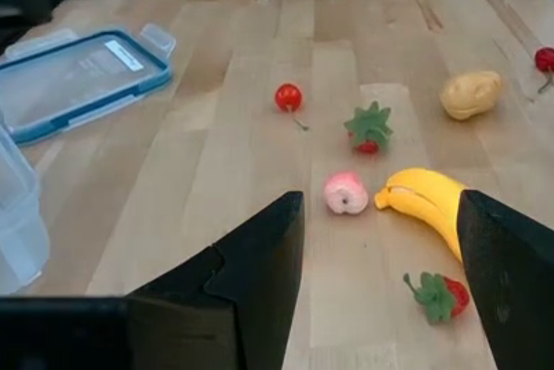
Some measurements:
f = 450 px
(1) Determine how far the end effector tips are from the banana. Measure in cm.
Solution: Roughly 19.0 cm
